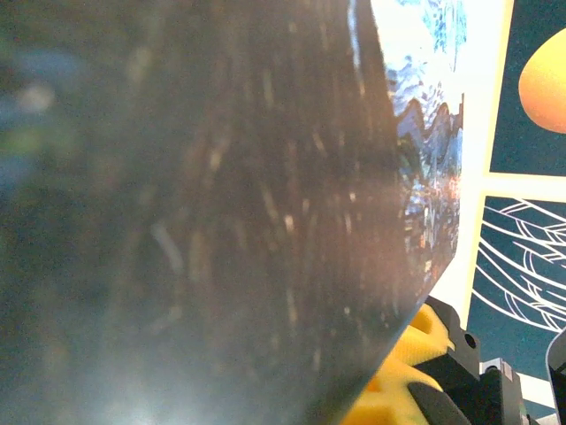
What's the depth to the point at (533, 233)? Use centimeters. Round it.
59
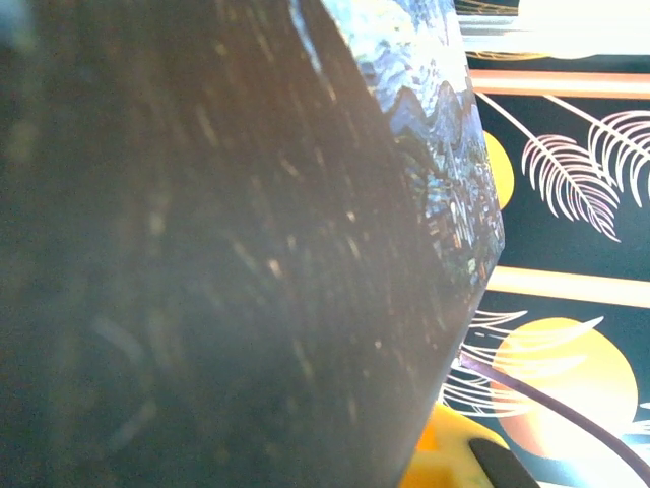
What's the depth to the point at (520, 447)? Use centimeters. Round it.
67
